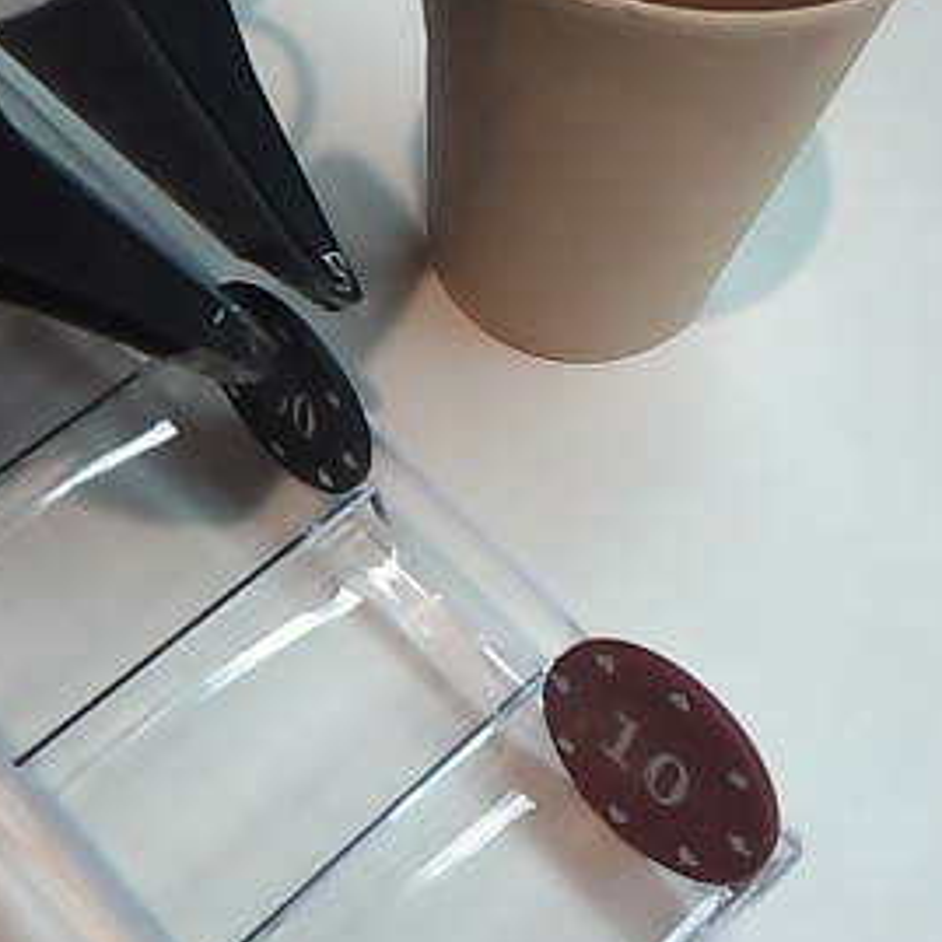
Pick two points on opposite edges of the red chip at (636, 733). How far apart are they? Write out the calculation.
Actual span ~ 3.7 cm
Edge pixels: (568, 655), (758, 870)
Span in the image = sqrt((758 - 568)**2 + (870 - 655)**2) = 287 px
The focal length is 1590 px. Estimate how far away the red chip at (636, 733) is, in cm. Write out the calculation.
Depth = focal length * actual span / span in the image = 1590 * 3.7 / 287 = 20.5 cm
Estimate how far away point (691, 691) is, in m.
0.208
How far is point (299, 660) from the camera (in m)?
0.249
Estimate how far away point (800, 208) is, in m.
0.300
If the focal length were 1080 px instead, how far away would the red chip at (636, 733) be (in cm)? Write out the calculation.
Depth = focal length * actual span / span in the image = 1080 * 3.7 / 287 = 13.9 cm
